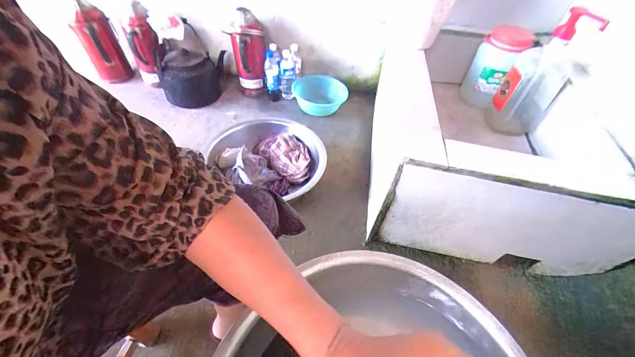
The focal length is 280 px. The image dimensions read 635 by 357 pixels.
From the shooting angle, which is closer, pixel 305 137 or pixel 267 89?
pixel 305 137

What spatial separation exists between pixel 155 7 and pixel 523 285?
1.770m

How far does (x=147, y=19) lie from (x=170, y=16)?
10.3 centimetres

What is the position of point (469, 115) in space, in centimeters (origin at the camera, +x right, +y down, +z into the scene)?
(70.1, -28.8, 127.8)

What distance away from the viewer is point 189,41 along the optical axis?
52.59 inches

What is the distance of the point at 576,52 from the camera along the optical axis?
3.113 ft

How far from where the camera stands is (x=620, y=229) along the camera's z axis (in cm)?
67.3

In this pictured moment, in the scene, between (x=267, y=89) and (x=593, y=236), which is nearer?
(x=593, y=236)

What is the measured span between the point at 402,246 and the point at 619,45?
37.74 inches

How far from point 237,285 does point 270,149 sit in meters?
0.813

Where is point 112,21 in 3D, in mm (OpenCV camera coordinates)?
(-948, -726, 1281)

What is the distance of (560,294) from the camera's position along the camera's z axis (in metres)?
0.844

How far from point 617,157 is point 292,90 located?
1.362 meters

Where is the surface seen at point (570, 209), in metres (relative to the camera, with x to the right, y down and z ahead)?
(0.593, 0.073, 0.650)

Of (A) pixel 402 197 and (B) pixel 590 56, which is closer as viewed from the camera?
(A) pixel 402 197

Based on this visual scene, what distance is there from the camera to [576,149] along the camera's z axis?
109.4 centimetres

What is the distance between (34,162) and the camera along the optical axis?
16.0 centimetres

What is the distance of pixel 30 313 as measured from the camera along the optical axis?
19.8 centimetres

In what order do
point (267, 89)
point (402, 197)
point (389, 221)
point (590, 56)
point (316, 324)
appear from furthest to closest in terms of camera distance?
point (267, 89) → point (590, 56) → point (389, 221) → point (402, 197) → point (316, 324)

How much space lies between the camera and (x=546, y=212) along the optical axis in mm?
674

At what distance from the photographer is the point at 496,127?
4.009 feet

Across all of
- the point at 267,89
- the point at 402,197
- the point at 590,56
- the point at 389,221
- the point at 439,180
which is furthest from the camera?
the point at 267,89

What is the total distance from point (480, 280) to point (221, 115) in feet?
4.032
